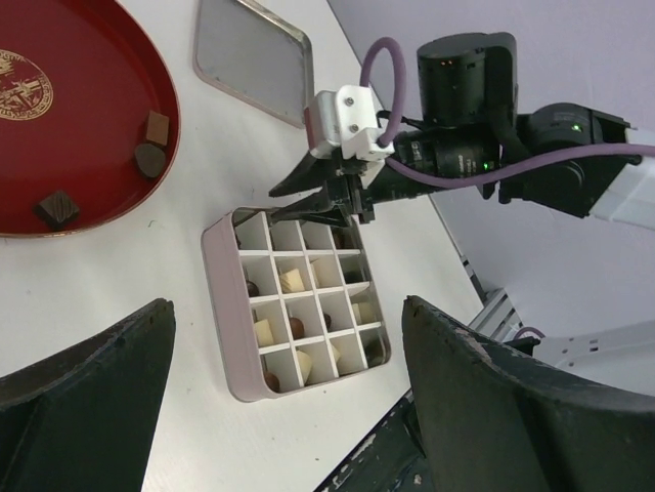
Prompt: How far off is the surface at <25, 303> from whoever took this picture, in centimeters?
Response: 32.0cm

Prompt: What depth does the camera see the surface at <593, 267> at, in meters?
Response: 0.766m

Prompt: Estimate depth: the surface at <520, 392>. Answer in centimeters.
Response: 7.5cm

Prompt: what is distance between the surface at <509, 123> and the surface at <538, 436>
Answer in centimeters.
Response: 31.3cm

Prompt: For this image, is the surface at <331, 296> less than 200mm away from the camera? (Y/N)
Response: N

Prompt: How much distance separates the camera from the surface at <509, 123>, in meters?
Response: 0.339m

